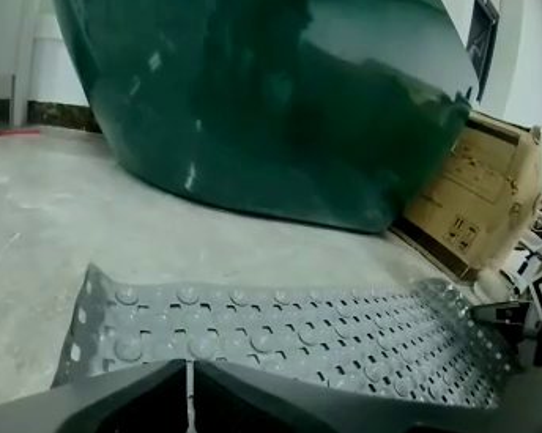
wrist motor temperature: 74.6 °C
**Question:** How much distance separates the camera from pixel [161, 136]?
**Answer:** About 34.7 centimeters

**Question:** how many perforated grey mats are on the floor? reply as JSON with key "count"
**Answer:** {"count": 1}

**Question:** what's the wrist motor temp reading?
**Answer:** 74.6 °C

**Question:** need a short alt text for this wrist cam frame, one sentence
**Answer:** A grey perforated mat with round bumps lies on a pale floor in front of a large glossy dark green object.

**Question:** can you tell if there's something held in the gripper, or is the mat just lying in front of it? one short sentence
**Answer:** The mat looks to be lying on the floor in front of the gripper, and nothing is clearly being held.

